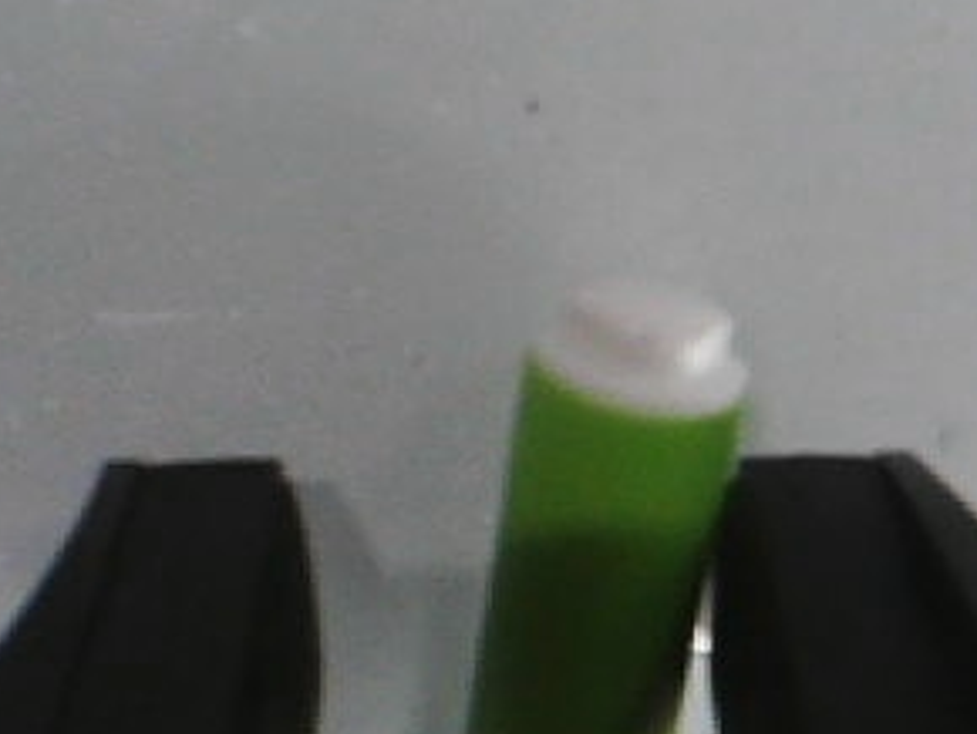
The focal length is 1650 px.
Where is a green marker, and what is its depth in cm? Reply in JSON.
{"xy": [638, 382], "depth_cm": 10.6}
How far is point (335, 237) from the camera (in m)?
0.12
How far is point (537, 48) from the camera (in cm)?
11.6
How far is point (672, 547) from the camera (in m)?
0.11
